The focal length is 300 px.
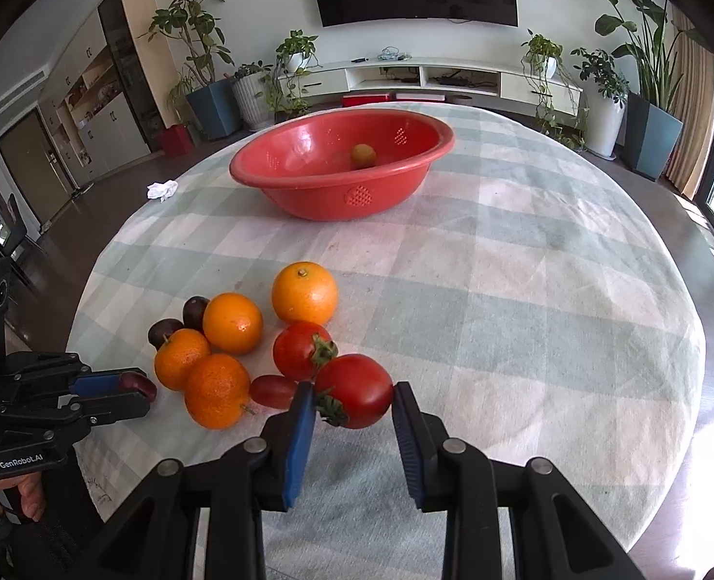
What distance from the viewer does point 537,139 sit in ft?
1.129

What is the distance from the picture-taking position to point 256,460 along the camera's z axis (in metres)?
0.069

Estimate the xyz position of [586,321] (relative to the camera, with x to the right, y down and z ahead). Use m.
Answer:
(0.147, 0.016, 0.148)

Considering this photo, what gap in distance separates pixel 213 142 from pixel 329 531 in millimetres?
2862

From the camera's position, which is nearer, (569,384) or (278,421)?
(278,421)

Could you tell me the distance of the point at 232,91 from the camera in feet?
6.319

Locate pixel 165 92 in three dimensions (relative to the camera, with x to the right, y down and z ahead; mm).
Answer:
(-1842, -1998, 1986)

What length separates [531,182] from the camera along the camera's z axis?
0.259 metres

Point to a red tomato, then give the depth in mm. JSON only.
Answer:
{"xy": [355, 389], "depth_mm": 107}

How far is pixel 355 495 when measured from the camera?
109 millimetres

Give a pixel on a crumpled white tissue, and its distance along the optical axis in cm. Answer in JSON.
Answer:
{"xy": [161, 190], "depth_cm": 34.5}

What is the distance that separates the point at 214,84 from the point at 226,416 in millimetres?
2620

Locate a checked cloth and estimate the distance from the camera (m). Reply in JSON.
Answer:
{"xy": [521, 289], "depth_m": 0.173}

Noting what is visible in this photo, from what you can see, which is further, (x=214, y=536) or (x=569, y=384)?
(x=569, y=384)

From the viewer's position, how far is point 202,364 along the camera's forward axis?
0.428ft

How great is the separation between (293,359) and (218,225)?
204mm

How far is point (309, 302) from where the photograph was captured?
0.154 meters

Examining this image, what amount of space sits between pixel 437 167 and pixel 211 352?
10.81 inches

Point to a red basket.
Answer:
(342,173)

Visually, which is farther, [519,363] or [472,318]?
[472,318]

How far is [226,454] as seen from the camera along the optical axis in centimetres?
6.9
